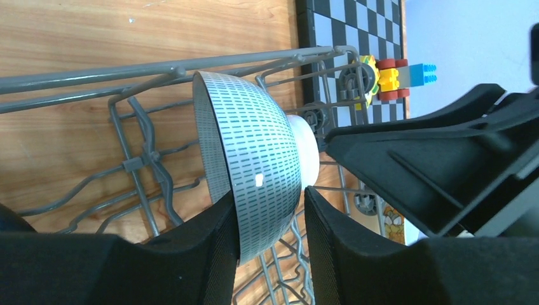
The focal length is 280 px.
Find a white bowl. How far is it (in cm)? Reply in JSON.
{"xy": [246, 133], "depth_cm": 11.6}
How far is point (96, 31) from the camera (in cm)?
16.8
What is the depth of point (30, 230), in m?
0.104
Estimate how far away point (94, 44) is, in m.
0.167
